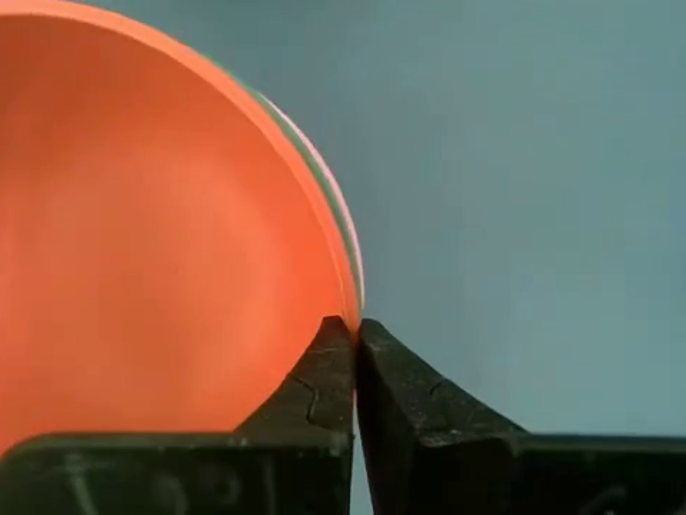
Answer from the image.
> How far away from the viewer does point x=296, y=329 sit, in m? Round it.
0.14m
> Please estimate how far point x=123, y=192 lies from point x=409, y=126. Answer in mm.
112mm
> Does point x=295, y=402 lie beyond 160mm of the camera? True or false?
False
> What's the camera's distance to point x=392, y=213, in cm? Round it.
19cm
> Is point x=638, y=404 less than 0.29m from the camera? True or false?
True
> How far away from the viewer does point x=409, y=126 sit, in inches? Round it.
7in
